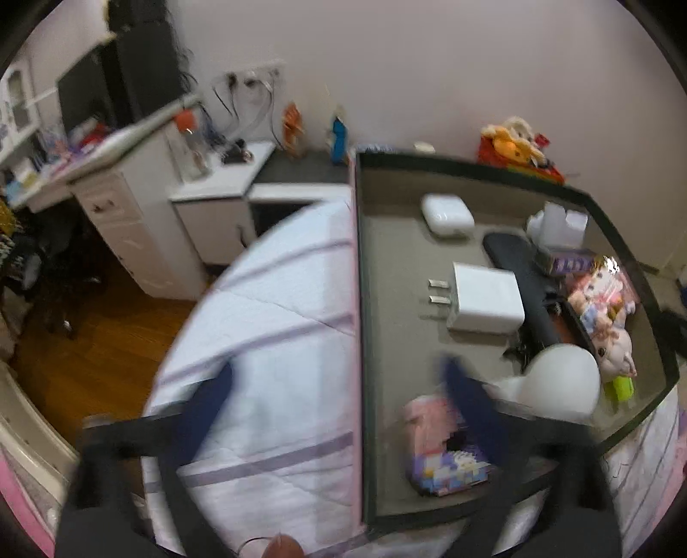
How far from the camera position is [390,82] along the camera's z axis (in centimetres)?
75.1

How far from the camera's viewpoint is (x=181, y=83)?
0.672 meters

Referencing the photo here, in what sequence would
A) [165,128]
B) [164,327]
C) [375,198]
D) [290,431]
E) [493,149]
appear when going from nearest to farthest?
[290,431] → [375,198] → [165,128] → [493,149] → [164,327]

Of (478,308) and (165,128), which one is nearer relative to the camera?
(478,308)

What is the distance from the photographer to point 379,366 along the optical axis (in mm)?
146

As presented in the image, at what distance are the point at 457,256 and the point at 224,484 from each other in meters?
0.226

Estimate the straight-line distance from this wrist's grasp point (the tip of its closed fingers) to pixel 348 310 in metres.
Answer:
0.044

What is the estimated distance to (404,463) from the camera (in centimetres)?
11.1

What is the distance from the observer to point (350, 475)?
4.30 inches

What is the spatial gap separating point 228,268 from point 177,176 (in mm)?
447

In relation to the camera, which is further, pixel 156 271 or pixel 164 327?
pixel 164 327

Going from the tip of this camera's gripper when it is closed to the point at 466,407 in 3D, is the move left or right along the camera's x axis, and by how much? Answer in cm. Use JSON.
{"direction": "right", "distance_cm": 5.0}

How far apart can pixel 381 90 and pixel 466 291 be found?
0.960m

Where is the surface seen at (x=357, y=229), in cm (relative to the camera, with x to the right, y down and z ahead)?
(1.1, -2.8, 13.9)

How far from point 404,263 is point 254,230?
78.6 centimetres

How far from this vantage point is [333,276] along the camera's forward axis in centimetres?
18.8

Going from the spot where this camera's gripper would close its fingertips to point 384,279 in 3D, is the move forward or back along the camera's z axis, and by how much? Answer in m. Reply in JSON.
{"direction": "forward", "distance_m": 0.053}

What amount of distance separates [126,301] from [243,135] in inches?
39.34

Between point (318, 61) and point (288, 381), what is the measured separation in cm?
102.2

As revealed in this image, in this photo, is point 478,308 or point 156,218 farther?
point 156,218

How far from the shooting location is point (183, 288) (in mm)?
962

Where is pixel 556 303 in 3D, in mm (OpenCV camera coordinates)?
(149, 14, 133)

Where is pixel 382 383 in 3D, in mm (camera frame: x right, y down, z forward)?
(26, 57, 140)

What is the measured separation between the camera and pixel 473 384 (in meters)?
0.085

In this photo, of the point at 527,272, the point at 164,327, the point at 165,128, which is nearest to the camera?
the point at 527,272

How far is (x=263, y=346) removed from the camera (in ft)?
0.507

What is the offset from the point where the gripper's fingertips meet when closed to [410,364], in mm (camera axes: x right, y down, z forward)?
(43, 13, 16)
